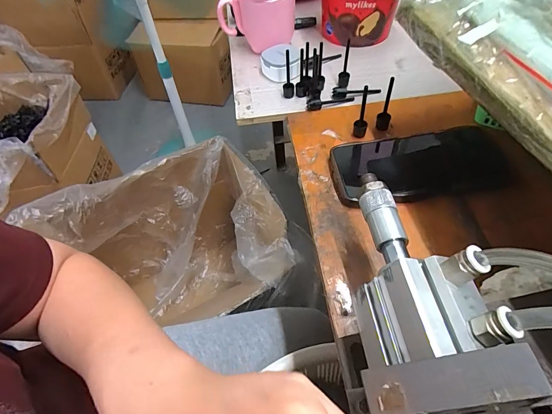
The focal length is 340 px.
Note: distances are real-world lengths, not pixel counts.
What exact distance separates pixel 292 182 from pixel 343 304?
3.492 feet

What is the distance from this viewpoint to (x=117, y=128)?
1.607 metres

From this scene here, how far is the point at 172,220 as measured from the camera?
0.878 meters

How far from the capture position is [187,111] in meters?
1.638

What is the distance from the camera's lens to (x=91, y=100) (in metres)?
1.679

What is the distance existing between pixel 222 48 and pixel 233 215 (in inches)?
35.84

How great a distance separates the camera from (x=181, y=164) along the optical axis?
798 mm

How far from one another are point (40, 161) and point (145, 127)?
0.734 metres

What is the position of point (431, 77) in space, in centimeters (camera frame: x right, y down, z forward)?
(21.1, -17.7, 45.6)

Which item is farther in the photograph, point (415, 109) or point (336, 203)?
point (415, 109)

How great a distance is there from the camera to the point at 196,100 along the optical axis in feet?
5.196

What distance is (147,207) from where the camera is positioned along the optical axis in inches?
33.15

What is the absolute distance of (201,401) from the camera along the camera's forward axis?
147 mm

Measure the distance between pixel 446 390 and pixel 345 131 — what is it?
29.5cm

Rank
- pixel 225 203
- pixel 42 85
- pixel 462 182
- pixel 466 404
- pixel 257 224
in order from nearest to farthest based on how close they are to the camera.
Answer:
pixel 466 404 → pixel 462 182 → pixel 257 224 → pixel 225 203 → pixel 42 85

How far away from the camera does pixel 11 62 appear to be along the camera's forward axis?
124.5 cm

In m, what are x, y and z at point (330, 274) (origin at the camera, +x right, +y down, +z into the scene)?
(0.045, 0.056, 0.288)

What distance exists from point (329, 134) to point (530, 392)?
0.300 m

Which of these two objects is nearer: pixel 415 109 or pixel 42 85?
pixel 415 109

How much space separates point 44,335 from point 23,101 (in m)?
1.170

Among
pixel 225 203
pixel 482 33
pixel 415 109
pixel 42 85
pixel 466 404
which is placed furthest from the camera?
pixel 42 85

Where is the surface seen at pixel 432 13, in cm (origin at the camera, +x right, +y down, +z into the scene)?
(12.8, -16.0, 27.3)

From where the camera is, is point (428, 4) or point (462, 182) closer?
point (428, 4)
